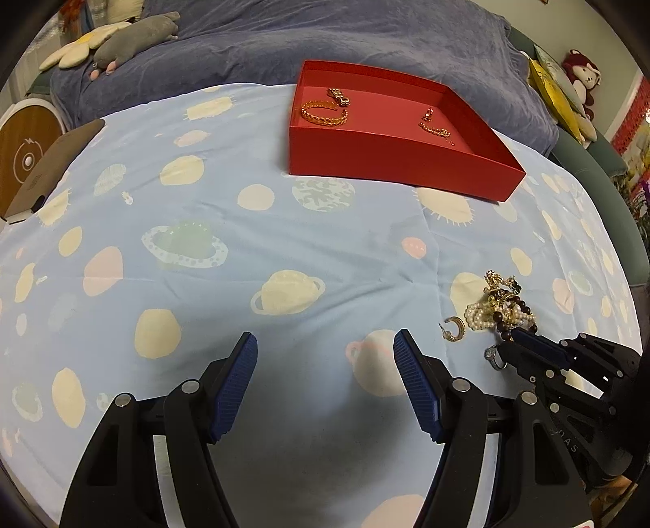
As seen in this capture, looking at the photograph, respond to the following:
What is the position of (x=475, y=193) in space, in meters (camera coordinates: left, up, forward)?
(-0.156, 0.083, 0.221)

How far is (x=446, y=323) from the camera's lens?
0.157 meters

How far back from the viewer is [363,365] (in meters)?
0.137

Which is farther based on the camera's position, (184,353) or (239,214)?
(239,214)

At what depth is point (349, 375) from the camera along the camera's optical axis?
0.437 ft

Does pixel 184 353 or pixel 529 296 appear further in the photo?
pixel 529 296

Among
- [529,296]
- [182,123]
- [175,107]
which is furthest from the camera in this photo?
[175,107]

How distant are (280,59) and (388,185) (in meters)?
0.673

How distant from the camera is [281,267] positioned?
161 mm

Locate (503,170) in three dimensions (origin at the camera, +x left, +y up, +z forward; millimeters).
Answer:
(-174, 101, 187)

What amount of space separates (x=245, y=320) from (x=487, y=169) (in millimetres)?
243

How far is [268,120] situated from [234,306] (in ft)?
0.727

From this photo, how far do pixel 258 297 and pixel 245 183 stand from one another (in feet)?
0.341

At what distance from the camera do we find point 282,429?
4.50 inches

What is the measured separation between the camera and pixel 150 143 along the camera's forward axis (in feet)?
0.699

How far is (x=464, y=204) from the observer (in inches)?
8.68

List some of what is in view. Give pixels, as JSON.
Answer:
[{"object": "fine gold chain", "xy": [436, 130]}, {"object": "gold link bracelet", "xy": [325, 113]}]

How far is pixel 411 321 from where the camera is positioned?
154 mm
